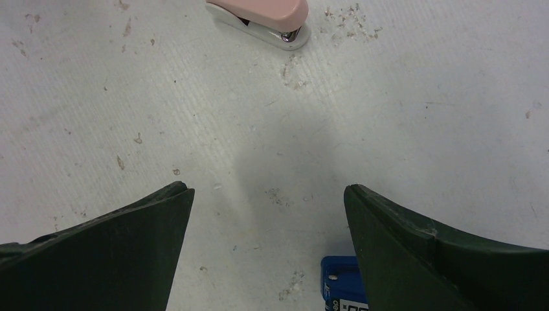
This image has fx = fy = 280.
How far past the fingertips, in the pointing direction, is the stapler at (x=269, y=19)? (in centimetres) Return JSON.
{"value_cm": 6.8}

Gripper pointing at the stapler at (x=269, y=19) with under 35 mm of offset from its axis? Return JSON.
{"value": false}

